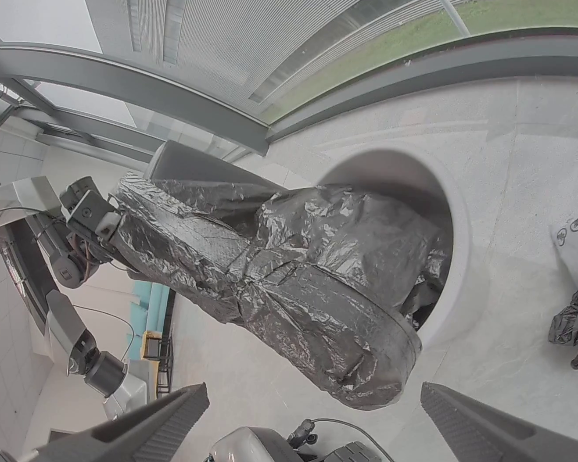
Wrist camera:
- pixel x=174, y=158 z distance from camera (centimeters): 43.1
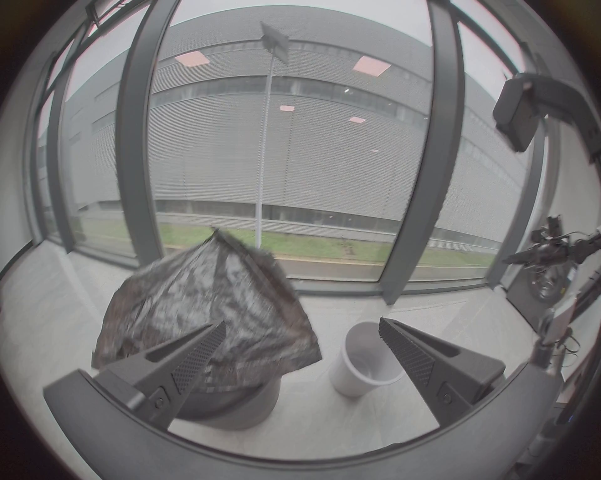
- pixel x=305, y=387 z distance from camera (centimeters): 47.2
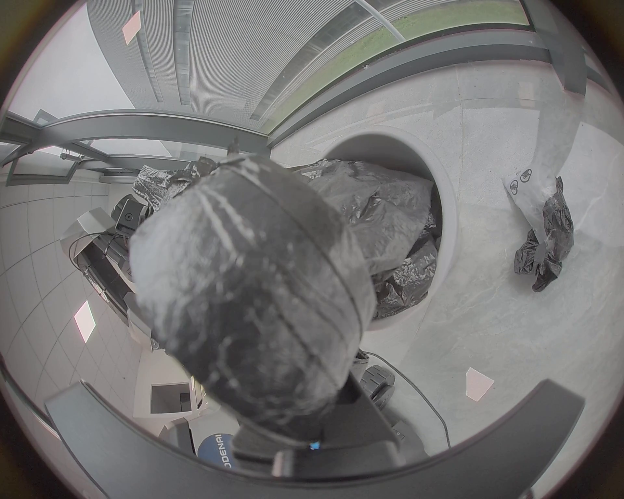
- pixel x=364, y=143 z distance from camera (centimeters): 17.1
